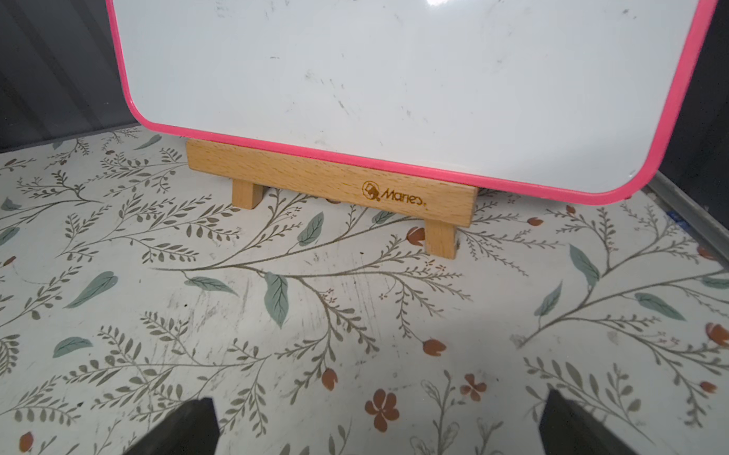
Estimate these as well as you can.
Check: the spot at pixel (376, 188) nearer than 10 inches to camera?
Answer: Yep.
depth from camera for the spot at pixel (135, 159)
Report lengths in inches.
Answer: About 13.9 inches.
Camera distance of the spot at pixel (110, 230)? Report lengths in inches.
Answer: About 11.3 inches.
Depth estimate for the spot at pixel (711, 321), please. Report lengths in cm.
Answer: About 18.8 centimeters.
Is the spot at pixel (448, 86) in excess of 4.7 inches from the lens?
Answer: Yep.
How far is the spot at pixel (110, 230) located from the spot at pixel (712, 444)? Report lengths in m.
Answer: About 0.390 meters.
